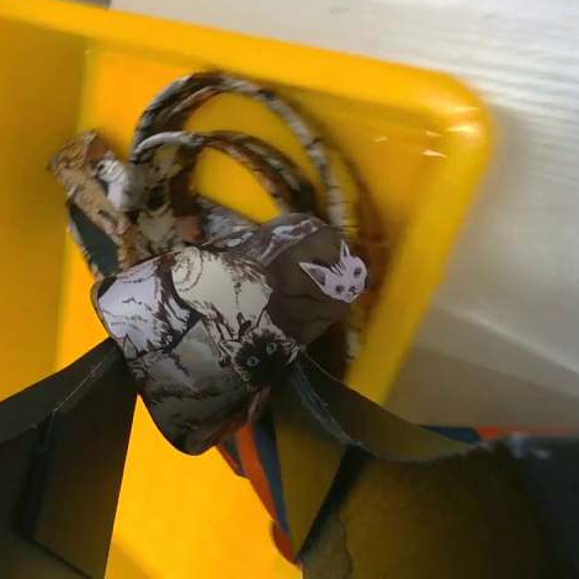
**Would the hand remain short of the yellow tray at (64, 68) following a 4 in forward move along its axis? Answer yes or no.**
Yes.

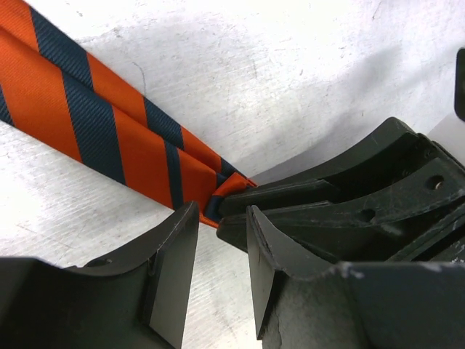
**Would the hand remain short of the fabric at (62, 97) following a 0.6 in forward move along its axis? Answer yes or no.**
Yes.

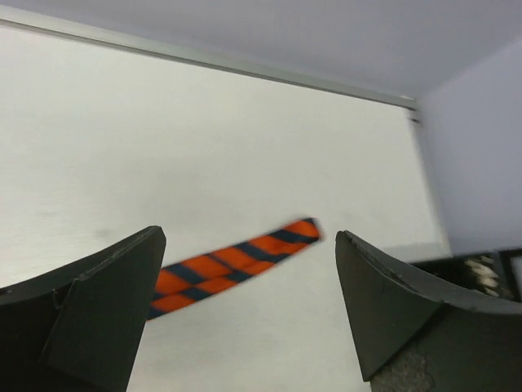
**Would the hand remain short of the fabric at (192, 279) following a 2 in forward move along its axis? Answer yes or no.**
Yes.

